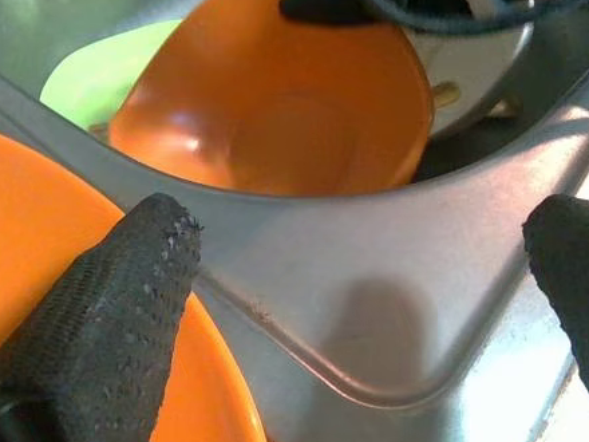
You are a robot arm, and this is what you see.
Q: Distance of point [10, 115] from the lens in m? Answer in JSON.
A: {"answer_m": 0.19}
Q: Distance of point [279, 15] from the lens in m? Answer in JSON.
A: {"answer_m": 0.28}
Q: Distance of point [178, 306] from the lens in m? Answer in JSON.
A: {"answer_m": 0.09}
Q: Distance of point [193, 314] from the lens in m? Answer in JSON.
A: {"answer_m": 0.12}
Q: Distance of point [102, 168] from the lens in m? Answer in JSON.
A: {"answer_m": 0.17}
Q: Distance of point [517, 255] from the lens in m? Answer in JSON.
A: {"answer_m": 0.14}
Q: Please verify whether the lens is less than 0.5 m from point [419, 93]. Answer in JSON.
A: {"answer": true}
